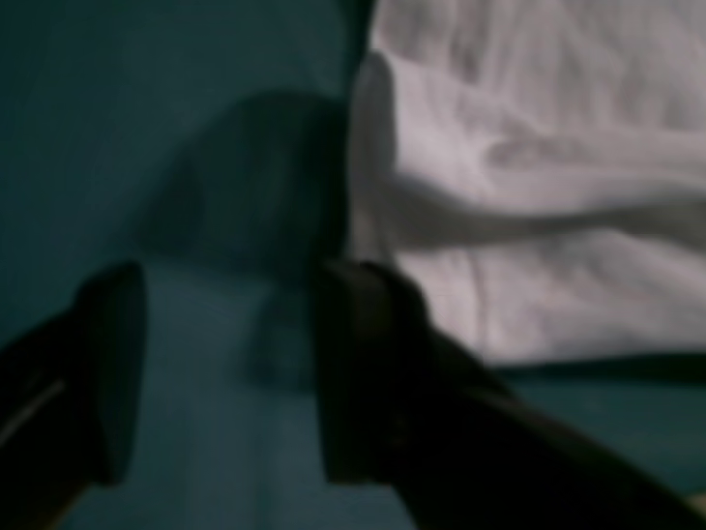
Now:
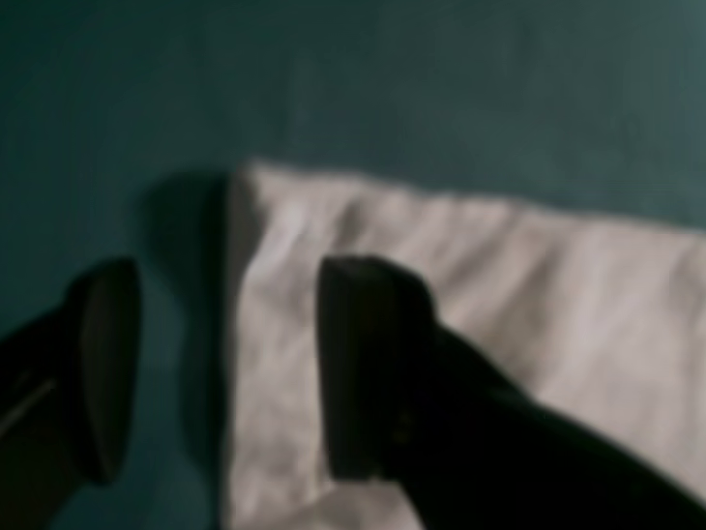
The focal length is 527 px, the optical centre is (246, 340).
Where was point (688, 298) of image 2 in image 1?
out of view
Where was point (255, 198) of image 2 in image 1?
out of view
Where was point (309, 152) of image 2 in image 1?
out of view
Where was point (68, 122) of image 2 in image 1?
out of view
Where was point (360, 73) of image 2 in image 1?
out of view
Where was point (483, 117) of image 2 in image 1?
out of view
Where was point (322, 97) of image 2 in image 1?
out of view
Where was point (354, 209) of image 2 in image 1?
out of view
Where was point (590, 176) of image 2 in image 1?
out of view
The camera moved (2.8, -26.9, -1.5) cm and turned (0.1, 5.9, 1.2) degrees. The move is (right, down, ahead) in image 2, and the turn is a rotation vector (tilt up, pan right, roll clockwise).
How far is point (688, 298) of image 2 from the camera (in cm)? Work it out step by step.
Match in image 1: out of view, so can't triangulate
Depth ≈ 26.4 cm
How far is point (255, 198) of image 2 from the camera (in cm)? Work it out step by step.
Match in image 1: out of view, so can't triangulate
Depth ≈ 15.3 cm
